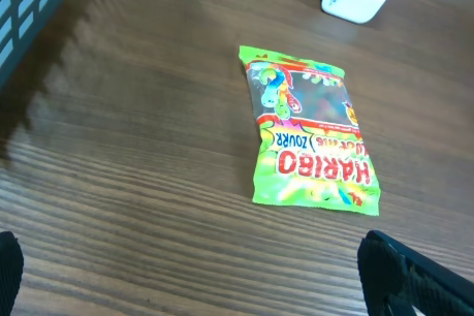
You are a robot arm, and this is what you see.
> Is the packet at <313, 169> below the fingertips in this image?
No.
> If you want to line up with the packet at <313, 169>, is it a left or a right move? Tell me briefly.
The packet at <313, 169> lies to the gripper's right.
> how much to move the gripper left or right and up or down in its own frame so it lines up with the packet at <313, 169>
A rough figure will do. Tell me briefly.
Shift 11 cm to the right and 10 cm down.
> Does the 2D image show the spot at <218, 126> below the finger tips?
No.
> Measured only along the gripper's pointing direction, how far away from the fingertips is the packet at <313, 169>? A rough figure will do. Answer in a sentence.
Only counting the approach direction, the packet at <313, 169> is forward of the fingertip plane by 20 cm.
